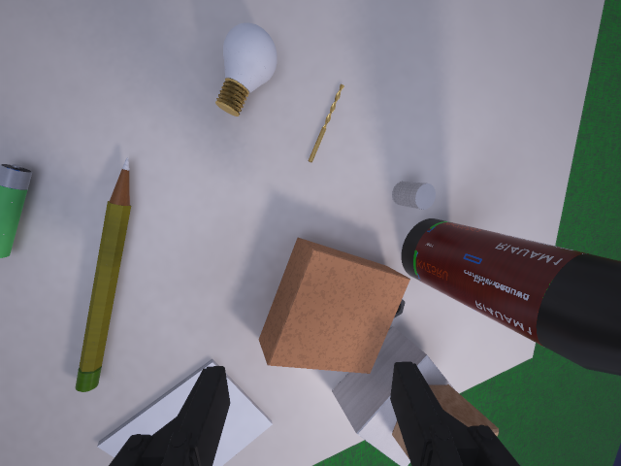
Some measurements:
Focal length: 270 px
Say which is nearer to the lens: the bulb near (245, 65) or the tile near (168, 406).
The bulb is closest.
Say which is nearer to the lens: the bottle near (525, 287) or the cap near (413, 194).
The bottle is closest.
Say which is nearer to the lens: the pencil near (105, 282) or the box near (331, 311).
The pencil is closest.
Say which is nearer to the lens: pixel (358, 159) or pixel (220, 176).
Pixel (220, 176) is closest.
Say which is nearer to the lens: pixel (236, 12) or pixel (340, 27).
Pixel (236, 12) is closest.
